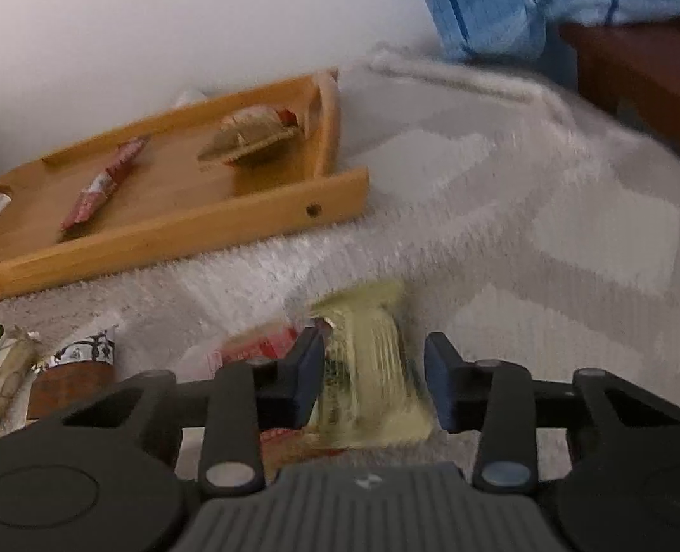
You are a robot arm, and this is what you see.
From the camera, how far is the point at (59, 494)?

50 millimetres

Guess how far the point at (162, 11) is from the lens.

544 millimetres

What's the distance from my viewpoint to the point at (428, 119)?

349 millimetres

